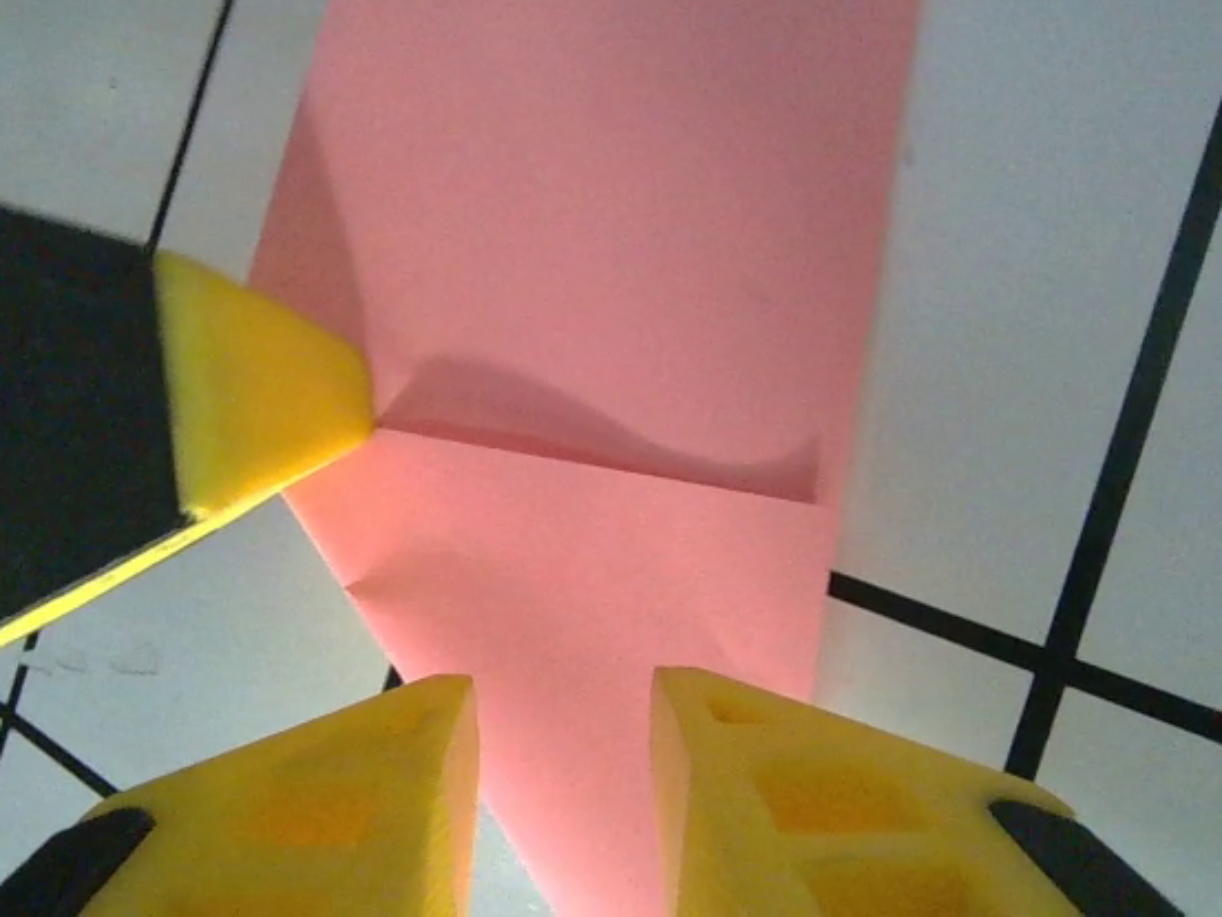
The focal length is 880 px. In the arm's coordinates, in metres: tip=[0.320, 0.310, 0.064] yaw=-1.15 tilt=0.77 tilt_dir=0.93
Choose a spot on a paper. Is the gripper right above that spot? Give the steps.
Paper: pixel (582, 188)
Spot straight below the gripper: (702, 663)
Offset right in the picture ≈ -0.016 m
Offset up in the picture ≈ 0.084 m
Picture right, in the arm's axes = (cos(yaw), sin(yaw)) = (cos(-1.15), sin(-1.15)) = (0.408, -0.913)
Picture up, in the arm's axes = (-sin(yaw), cos(yaw)) = (0.913, 0.408)
Move = offset right × picture right + offset up × picture up = -0.016 × (0.408, -0.913) + 0.084 × (0.913, 0.408) = (0.070, 0.049) m
Target = tip + move = (0.320, 0.310) + (0.070, 0.049) = (0.390, 0.359) m
Distance to move = √(0.070² + 0.049²) = 0.085 m
Lined up (within 0.02 m)? 0.085 ≥ 0.02, so no
